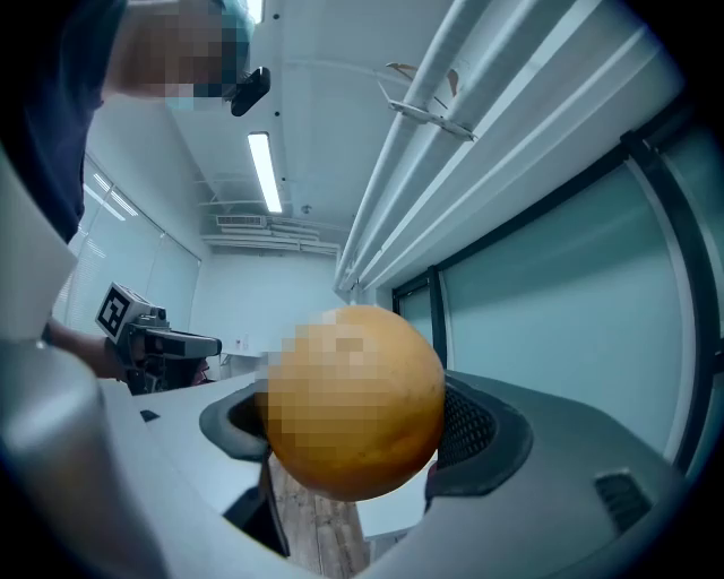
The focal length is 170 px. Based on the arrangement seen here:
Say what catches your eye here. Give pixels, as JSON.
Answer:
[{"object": "orange", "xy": [353, 400]}]

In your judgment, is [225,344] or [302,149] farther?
[225,344]

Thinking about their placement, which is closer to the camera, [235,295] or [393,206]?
[393,206]

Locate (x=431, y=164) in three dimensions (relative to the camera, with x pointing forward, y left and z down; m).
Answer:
(0.783, -0.380, -0.668)

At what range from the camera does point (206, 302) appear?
2.71 m

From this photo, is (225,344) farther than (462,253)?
Yes

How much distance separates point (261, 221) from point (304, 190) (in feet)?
3.10

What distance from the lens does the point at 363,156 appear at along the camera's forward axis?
6.450ft

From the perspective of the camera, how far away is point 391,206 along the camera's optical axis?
1.17m

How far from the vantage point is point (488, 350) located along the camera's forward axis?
40.37 inches

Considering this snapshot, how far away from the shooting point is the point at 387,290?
2.52m

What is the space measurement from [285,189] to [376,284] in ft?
7.07

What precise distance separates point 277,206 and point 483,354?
290.1 cm

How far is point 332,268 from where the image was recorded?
12.164 ft

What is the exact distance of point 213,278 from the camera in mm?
2876

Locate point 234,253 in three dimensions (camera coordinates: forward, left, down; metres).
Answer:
(3.163, 2.755, -0.701)

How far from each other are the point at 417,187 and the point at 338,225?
266.4cm

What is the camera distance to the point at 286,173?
216.7 cm
